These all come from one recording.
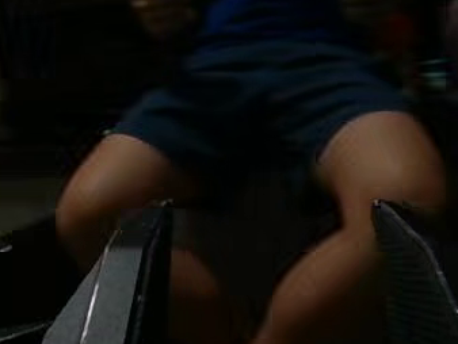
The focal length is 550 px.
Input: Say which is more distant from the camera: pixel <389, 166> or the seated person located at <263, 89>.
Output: the seated person located at <263, 89>
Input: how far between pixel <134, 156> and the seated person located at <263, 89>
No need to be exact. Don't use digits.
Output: twenty-three centimetres
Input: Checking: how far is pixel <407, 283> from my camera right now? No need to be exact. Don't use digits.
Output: nine centimetres
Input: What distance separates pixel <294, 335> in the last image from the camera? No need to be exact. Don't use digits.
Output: sixty-eight centimetres
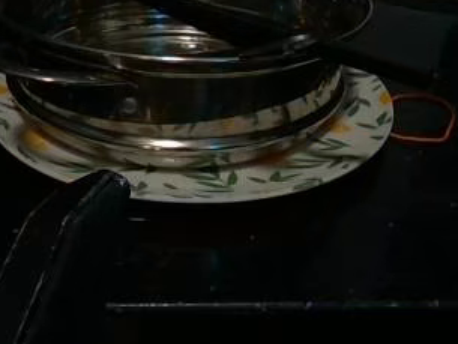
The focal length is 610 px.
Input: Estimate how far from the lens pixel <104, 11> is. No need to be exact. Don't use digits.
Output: thirty centimetres
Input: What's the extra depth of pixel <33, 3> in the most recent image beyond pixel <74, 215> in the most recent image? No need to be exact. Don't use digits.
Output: eighteen centimetres
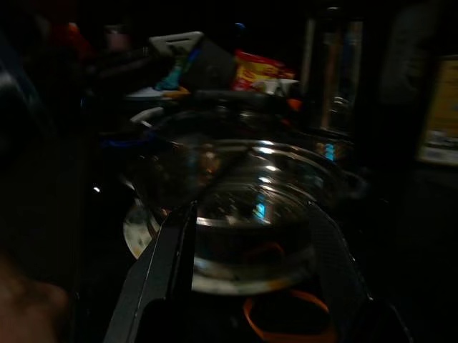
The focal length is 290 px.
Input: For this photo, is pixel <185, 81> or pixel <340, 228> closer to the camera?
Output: pixel <340, 228>
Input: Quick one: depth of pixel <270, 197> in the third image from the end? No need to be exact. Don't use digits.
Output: ninety-three centimetres
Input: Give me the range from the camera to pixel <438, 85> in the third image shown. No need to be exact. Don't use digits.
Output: thirty-nine centimetres
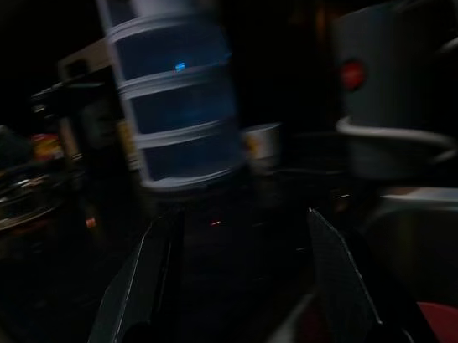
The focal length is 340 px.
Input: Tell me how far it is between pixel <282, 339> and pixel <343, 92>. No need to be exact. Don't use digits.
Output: thirty-six centimetres
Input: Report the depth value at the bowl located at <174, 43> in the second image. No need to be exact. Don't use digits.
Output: thirty centimetres
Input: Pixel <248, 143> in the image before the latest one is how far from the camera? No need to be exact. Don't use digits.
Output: thirty-two centimetres
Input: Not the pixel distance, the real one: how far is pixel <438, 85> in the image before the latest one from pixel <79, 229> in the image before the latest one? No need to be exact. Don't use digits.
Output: forty-six centimetres
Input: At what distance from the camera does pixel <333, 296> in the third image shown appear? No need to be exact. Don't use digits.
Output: eight centimetres
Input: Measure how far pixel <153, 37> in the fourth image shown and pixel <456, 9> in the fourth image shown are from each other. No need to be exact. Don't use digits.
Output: forty-eight centimetres
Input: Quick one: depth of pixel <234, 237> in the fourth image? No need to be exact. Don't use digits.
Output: forty-one centimetres
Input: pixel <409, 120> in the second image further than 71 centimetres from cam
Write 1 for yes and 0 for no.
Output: 0
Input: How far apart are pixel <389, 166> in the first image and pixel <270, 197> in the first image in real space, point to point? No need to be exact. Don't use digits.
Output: thirty-four centimetres
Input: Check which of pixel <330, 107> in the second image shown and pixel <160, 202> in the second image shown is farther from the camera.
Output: pixel <330, 107> in the second image shown
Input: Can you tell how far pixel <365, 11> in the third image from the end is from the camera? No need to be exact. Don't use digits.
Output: twenty-seven centimetres
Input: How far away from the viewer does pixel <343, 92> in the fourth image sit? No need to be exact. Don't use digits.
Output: fifty-one centimetres
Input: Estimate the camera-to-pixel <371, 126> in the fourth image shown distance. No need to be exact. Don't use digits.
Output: forty-eight centimetres
